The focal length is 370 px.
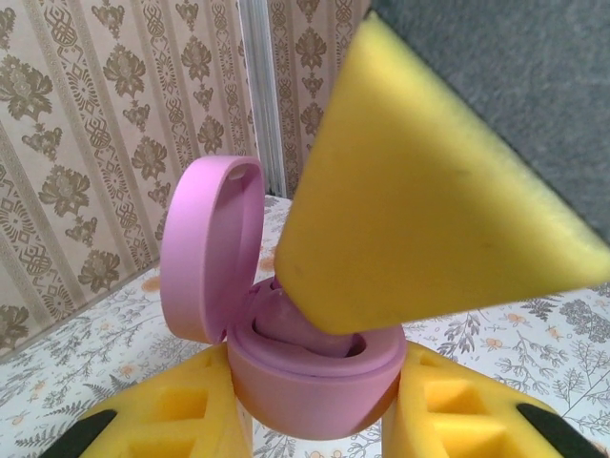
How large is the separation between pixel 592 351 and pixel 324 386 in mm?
485

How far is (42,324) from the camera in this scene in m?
0.525

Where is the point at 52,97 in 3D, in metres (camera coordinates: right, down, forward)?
(-0.331, -0.171, 0.476)

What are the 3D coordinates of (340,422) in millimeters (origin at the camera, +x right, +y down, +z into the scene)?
(6, 37, 71)

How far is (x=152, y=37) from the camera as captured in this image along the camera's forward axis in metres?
0.570

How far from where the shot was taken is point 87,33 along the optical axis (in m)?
0.492

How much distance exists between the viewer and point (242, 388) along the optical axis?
7.4 centimetres

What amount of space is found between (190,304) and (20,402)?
0.477 meters

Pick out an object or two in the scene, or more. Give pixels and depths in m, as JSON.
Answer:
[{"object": "charging case", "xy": [315, 386], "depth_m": 0.066}]

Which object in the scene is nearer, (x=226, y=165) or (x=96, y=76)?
(x=226, y=165)

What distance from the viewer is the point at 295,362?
0.067m

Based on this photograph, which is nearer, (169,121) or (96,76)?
(96,76)

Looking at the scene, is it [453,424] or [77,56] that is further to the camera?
[77,56]

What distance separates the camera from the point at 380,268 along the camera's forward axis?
0.149 ft

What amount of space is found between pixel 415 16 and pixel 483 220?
21 millimetres

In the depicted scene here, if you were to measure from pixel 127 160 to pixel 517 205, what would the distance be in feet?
2.086

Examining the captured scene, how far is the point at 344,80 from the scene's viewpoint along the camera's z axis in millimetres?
38

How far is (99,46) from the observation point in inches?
20.06
